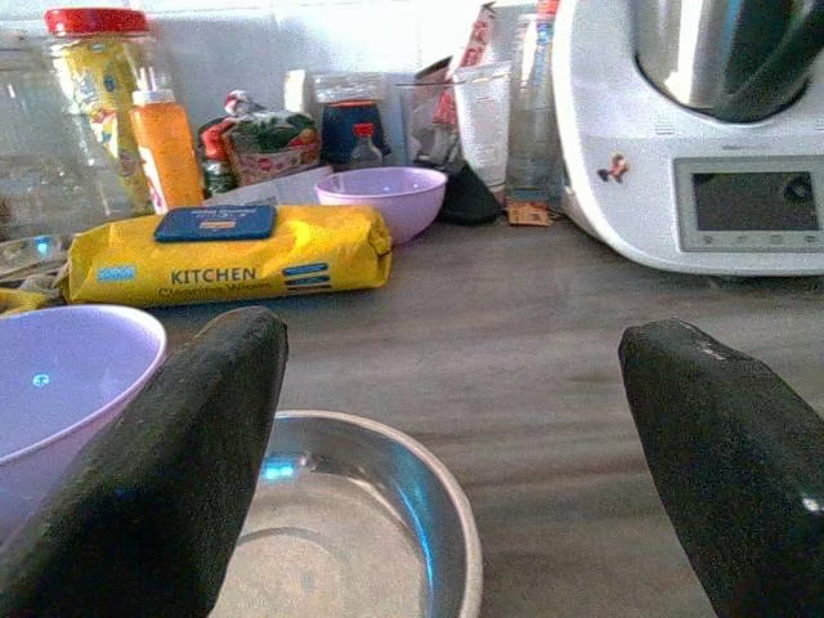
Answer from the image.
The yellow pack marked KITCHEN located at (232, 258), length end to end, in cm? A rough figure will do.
I make the yellow pack marked KITCHEN located at (232, 258) about 24 cm.
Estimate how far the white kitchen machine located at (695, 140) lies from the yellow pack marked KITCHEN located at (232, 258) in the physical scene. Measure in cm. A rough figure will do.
About 38 cm, straight-line.
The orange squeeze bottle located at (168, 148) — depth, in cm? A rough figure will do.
It's about 51 cm away.
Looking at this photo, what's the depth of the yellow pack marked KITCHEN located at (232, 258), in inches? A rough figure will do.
Looks like 15 in.
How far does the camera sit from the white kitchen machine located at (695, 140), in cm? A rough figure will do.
The camera is 42 cm from the white kitchen machine located at (695, 140).
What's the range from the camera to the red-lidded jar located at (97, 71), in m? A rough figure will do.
Estimated at 0.60 m.
